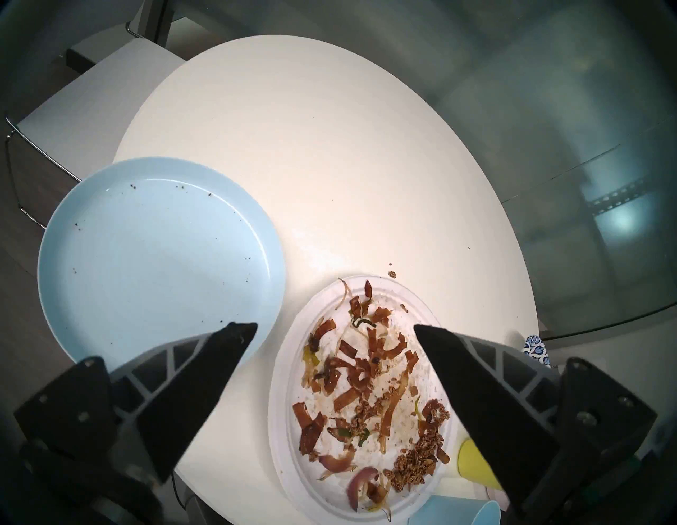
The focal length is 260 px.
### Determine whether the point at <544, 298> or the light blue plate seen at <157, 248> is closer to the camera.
The light blue plate seen at <157, 248>.

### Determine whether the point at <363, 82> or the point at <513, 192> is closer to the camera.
The point at <363, 82>.

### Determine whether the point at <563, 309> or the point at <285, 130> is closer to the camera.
The point at <285, 130>.

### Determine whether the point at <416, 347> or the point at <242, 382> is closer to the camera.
The point at <242, 382>.

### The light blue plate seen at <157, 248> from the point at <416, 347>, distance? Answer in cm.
Around 31 centimetres.

